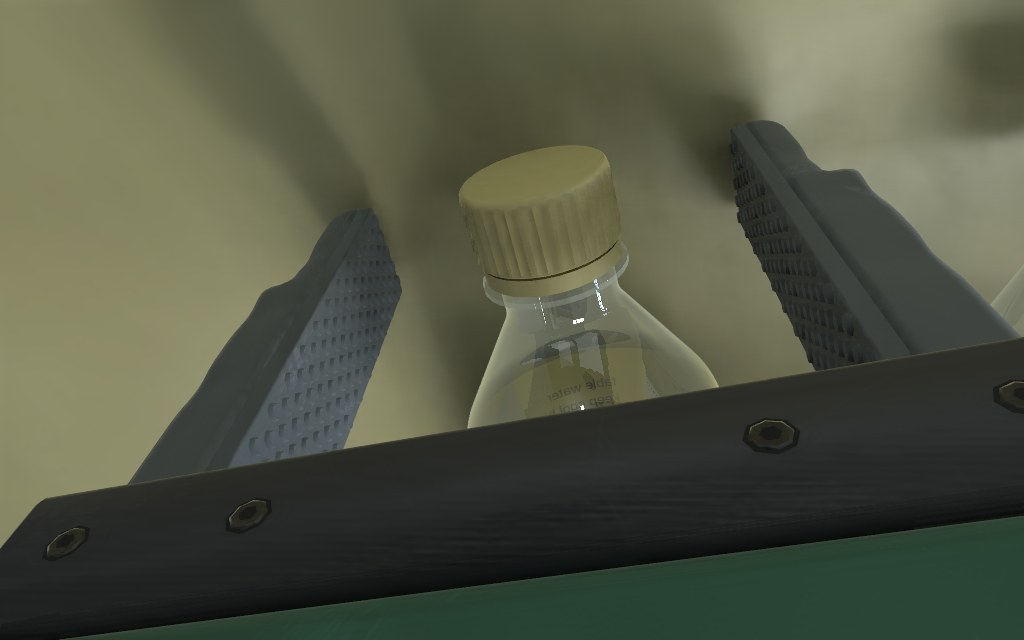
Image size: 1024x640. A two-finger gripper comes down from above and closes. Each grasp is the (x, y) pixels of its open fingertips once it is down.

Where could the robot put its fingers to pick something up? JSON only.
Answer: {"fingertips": [[405, 137], [663, 253]]}

